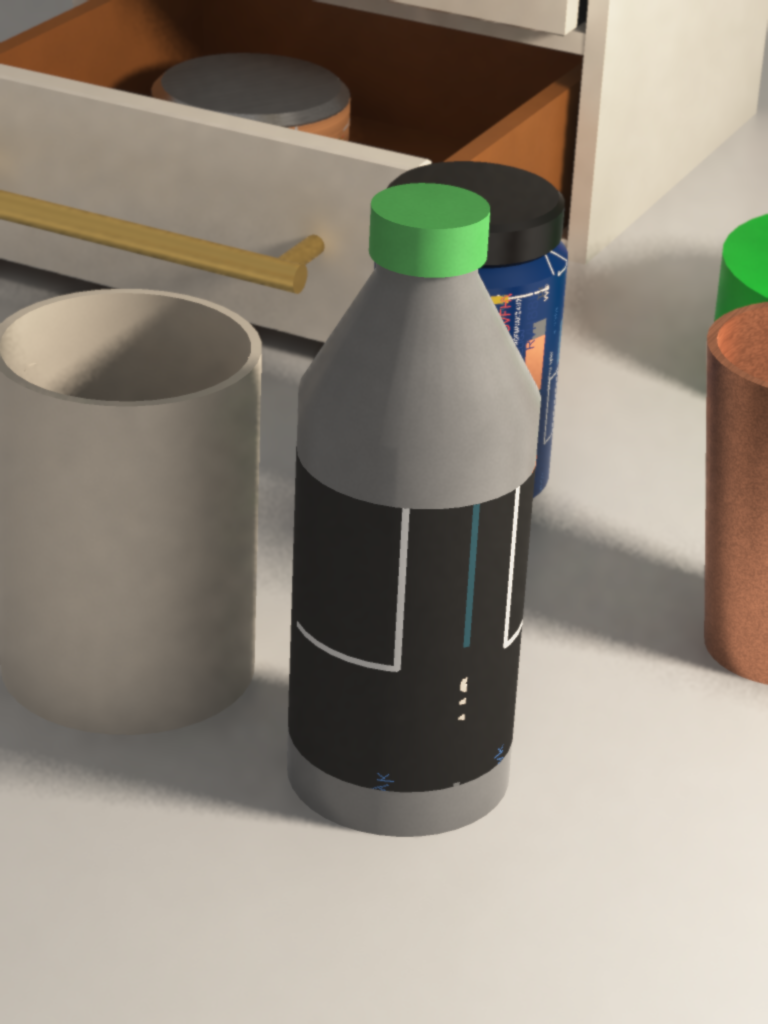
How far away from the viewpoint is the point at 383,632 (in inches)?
25.61

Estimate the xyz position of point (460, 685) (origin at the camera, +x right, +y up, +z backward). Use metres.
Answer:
(0.020, -0.046, -0.661)

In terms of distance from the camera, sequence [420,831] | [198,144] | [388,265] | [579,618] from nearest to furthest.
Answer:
[388,265]
[420,831]
[579,618]
[198,144]

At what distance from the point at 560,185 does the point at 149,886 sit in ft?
1.49

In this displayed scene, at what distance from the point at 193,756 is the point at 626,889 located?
0.13 meters

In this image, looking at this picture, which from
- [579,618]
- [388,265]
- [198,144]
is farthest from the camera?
[198,144]

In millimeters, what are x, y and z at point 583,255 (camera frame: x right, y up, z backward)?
(82, 106, -1028)

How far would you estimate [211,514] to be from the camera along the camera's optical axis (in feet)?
2.28

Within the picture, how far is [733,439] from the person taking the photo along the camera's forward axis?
721 mm

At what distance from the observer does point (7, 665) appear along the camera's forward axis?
731 mm

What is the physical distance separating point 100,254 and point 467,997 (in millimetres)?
422

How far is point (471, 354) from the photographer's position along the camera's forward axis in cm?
62.6

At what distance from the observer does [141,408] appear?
0.67 metres

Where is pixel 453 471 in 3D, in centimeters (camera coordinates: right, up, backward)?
(1.7, 1.0, -62.8)

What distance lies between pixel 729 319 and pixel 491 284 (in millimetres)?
85

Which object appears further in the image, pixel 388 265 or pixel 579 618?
pixel 579 618

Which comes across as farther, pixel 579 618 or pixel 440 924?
pixel 579 618

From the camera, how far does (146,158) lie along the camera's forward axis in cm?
93.1

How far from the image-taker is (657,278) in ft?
3.35

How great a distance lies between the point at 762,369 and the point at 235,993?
26.2 cm

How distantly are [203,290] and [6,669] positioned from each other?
0.25m

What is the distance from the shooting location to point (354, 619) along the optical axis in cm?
65.2

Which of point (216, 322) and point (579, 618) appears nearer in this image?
point (216, 322)
